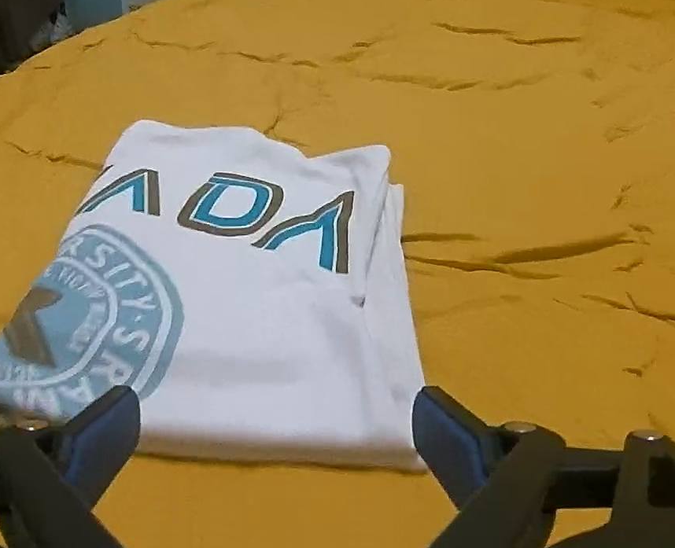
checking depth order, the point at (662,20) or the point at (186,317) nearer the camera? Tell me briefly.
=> the point at (186,317)
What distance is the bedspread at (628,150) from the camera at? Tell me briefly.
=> Depth: 24.2 inches.
